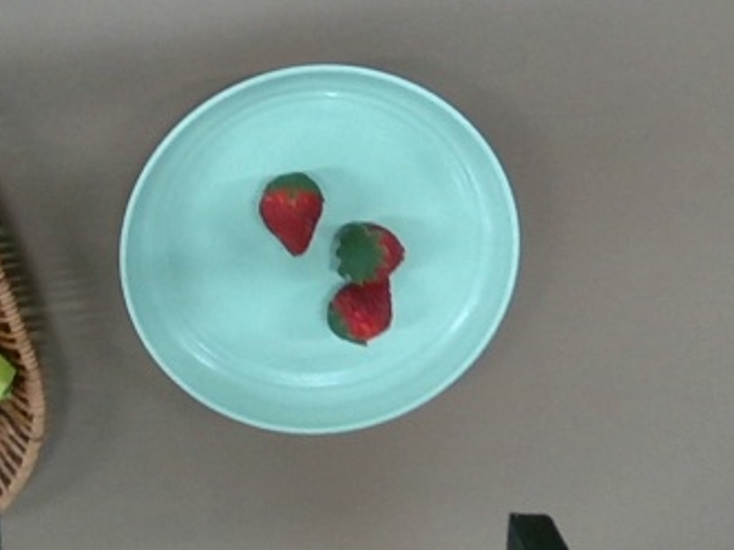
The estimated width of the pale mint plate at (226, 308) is 19.7cm.
